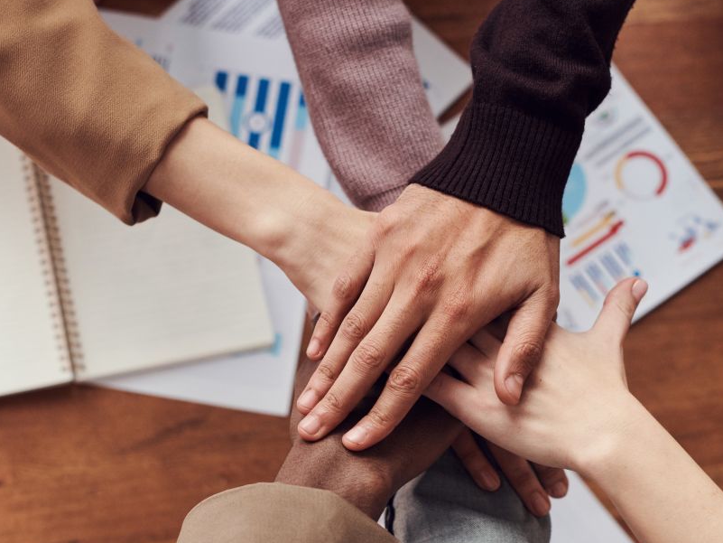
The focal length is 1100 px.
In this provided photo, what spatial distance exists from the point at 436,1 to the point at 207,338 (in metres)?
0.42

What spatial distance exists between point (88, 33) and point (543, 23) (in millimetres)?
353

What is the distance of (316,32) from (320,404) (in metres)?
0.32

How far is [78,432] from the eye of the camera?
3.46 ft

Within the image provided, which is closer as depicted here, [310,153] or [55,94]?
[55,94]

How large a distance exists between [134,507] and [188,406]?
0.11 metres

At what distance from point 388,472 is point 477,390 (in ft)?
0.37

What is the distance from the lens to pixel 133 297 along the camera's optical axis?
1071mm

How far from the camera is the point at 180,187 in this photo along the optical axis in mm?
905

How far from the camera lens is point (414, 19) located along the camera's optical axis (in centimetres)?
113

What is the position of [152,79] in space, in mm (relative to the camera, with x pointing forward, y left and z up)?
(881, 164, 151)

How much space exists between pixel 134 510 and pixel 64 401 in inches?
4.8

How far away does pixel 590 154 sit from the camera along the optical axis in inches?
43.4

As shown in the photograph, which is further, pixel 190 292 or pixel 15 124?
pixel 190 292

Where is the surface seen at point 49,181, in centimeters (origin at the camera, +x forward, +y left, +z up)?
(109, 30, 9)

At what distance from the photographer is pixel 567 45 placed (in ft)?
2.79

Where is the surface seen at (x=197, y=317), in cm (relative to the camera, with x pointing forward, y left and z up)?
(107, 16, -4)

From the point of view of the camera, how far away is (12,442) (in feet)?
3.45

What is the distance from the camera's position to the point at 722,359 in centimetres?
106

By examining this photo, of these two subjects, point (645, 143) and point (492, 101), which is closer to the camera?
point (492, 101)

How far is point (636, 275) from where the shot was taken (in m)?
1.07
